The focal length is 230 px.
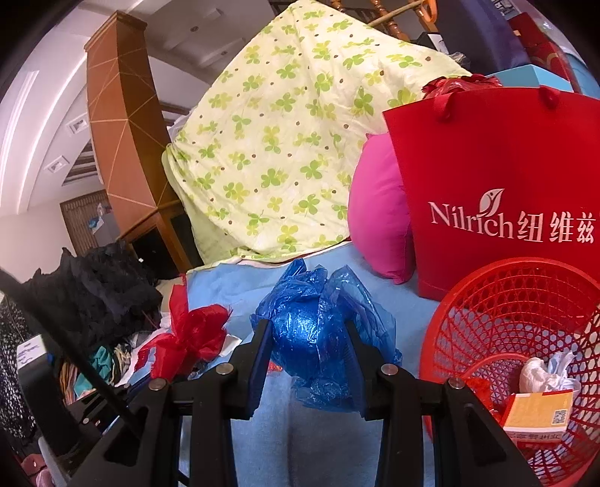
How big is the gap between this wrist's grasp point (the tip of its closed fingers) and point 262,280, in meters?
0.68

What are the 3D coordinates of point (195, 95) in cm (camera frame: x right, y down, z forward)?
(-180.0, -279.6, 273.0)

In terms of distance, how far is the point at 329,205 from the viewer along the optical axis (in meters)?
0.96

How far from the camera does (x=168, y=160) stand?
40.83 inches

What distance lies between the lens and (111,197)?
3.186 ft

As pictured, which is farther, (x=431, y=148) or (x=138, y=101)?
(x=138, y=101)

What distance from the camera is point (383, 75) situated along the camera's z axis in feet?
1.56

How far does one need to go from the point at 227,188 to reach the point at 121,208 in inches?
26.55

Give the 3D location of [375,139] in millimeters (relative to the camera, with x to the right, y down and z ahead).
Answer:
(202, -354, 565)

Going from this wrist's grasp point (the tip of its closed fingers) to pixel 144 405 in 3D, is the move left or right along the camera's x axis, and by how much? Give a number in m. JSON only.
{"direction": "left", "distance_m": 0.053}

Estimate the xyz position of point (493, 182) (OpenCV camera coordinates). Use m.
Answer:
(0.203, -0.087, 0.173)

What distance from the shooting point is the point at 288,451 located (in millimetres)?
216

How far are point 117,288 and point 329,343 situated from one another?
0.90 metres

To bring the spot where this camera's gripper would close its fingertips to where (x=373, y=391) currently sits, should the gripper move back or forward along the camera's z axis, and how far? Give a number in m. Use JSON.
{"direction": "back", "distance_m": 0.061}

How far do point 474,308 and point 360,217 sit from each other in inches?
15.43

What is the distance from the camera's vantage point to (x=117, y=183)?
0.93m

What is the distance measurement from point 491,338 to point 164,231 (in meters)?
1.29

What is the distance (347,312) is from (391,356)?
0.04 m

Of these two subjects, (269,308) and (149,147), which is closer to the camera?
(269,308)

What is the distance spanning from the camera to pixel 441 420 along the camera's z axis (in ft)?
0.18

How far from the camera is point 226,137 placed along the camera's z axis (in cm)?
99.8

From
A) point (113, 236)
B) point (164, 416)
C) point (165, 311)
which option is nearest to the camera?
point (164, 416)

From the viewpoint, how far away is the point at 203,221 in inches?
45.18

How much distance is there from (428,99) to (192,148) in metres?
1.22

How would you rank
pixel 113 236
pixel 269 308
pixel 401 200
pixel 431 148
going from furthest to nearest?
1. pixel 113 236
2. pixel 401 200
3. pixel 431 148
4. pixel 269 308

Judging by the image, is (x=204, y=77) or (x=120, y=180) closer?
(x=120, y=180)

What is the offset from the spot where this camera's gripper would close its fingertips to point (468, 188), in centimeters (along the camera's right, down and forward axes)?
(18.9, -12.3, 7.6)
